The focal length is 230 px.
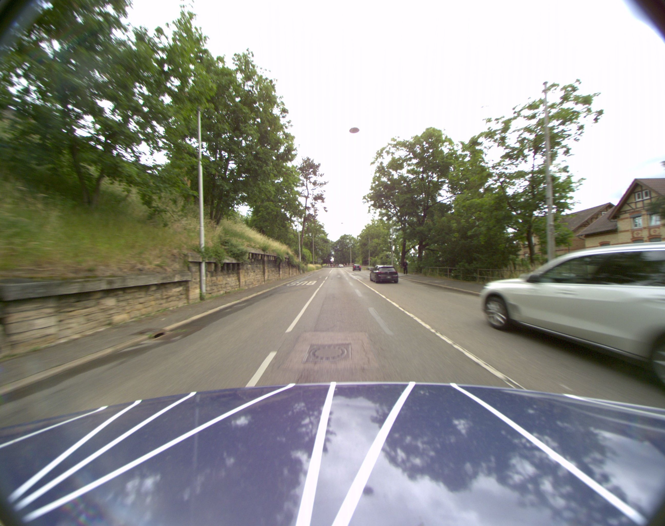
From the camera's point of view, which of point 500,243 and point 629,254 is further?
point 629,254

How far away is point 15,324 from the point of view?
4145 millimetres

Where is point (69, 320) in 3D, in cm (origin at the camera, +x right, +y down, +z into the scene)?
(-578, 121, 510)

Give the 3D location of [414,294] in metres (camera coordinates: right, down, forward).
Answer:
(4.58, 1.61, 13.27)

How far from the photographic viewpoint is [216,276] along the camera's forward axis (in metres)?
11.7

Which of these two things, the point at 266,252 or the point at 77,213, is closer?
the point at 77,213

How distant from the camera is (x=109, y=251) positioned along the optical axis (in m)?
6.27

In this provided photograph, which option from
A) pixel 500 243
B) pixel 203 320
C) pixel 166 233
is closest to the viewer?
pixel 203 320

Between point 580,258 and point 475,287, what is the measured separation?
33.0 meters

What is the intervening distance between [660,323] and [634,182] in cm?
3711

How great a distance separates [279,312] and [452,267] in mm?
16400

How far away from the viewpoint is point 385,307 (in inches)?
365

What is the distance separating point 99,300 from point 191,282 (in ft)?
12.0

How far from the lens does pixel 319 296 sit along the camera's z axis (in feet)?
41.0

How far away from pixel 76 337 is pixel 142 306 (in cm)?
189

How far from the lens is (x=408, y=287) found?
55.9ft

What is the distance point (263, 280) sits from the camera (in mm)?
18928

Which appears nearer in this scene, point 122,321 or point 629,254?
point 122,321

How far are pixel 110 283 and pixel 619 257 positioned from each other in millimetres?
43749

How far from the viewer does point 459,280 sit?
20100mm

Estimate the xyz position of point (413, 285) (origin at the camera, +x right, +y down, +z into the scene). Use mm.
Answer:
(6376, 1572, 18617)

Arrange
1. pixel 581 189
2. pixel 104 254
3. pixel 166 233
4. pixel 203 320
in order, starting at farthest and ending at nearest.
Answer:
pixel 581 189, pixel 166 233, pixel 203 320, pixel 104 254

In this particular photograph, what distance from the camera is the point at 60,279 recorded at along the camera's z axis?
496 cm
